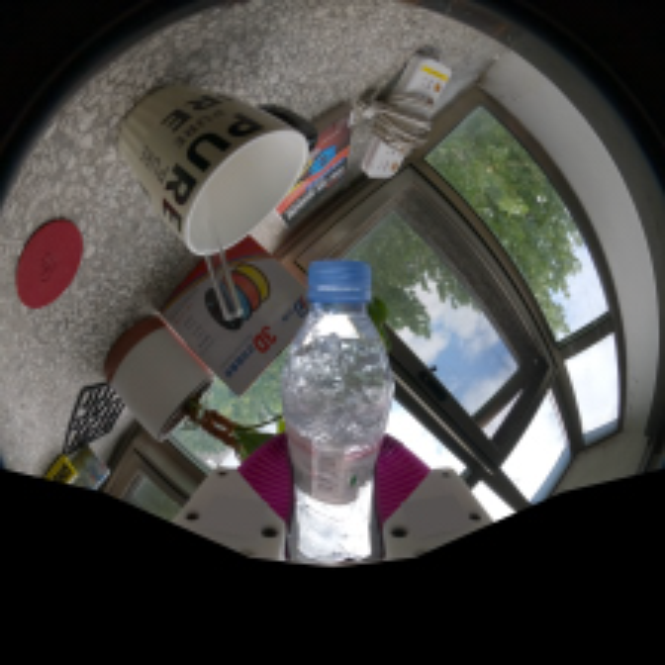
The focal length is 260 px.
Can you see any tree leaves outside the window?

Yes, green leaves are visible.

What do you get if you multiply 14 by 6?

84

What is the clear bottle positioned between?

The bottle is between the two magenta ridged pads of the gripper.

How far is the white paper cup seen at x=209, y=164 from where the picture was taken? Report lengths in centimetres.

8.2

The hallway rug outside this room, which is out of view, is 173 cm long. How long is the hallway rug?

173 cm

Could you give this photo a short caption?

A gripper holds a clear plastic bottle above a speckled surface near a window.

